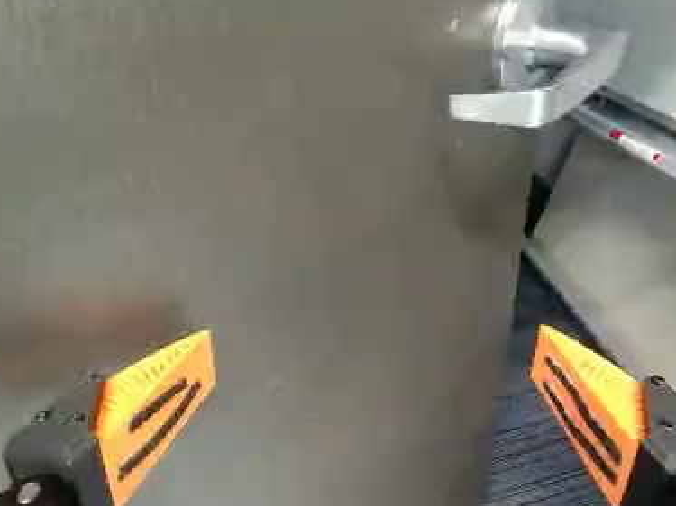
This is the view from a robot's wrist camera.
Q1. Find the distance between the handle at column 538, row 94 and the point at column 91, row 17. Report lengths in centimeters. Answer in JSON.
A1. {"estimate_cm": 21.0}

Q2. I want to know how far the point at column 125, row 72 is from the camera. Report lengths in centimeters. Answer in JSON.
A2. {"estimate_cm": 13.8}

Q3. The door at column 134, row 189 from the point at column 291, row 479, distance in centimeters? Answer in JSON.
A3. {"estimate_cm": 23.6}

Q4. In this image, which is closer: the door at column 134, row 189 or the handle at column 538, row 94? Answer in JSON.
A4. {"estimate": "door"}

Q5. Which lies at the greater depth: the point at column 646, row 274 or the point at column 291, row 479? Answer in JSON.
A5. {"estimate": "point at column 646, row 274"}

